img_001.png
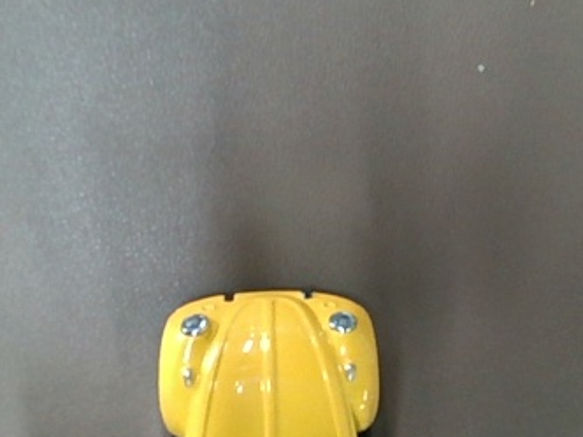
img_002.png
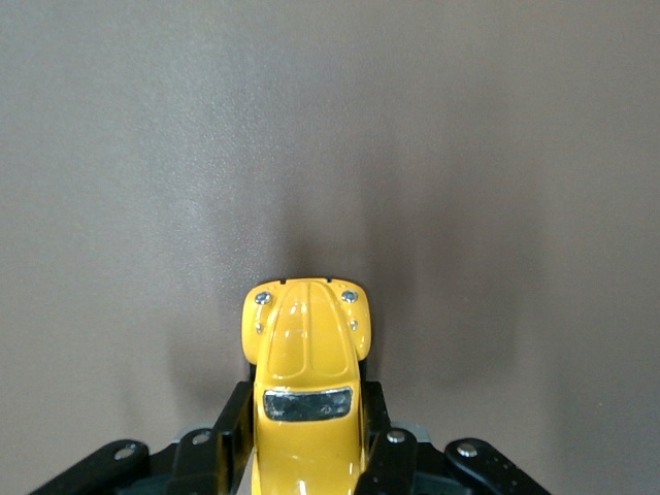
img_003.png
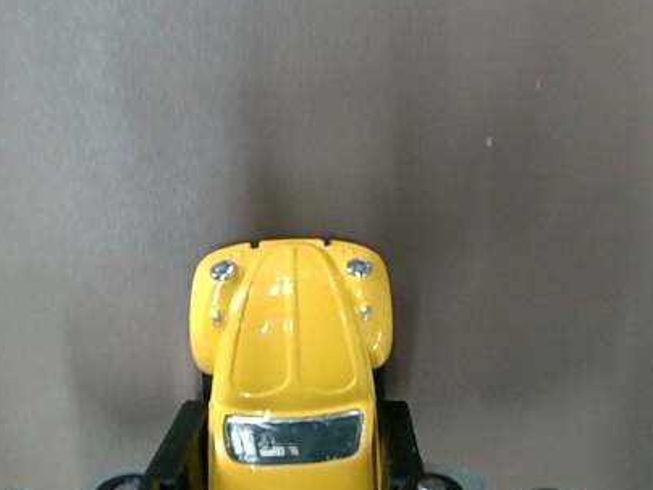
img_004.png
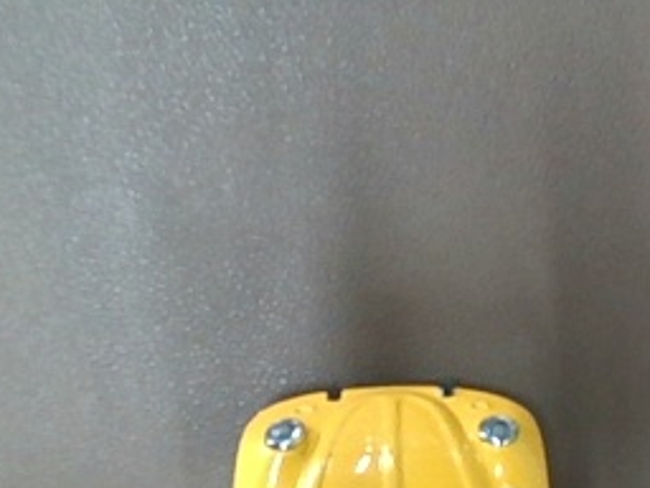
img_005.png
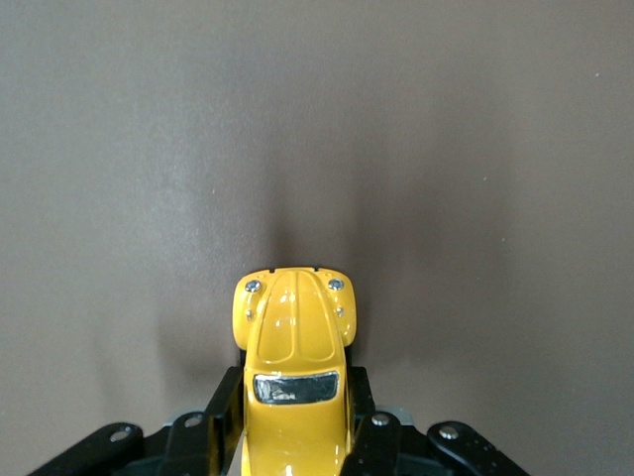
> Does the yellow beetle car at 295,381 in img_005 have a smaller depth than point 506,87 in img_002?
Yes.
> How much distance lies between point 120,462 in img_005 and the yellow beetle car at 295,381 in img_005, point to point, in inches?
2 inches.
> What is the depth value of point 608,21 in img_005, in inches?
6 inches.
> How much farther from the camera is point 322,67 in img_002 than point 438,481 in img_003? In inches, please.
1 inch.
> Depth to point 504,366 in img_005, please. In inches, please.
7 inches.
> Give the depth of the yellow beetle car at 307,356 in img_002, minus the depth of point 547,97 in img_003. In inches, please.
-1 inch.
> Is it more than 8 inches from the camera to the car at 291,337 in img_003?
No.
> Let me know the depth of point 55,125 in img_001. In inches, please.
6 inches.
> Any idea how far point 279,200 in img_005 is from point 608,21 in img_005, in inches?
6 inches.
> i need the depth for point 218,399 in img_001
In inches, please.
5 inches.
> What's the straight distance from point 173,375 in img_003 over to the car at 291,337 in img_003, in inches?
2 inches.
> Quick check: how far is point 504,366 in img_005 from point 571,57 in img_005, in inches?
5 inches.
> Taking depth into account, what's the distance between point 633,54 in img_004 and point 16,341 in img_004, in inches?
4 inches.
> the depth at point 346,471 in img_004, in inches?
5 inches.
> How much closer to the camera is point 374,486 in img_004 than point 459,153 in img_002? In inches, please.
1 inch.
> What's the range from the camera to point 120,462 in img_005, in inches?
4 inches.
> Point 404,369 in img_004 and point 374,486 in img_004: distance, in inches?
1 inch.
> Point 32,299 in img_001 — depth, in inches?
6 inches.
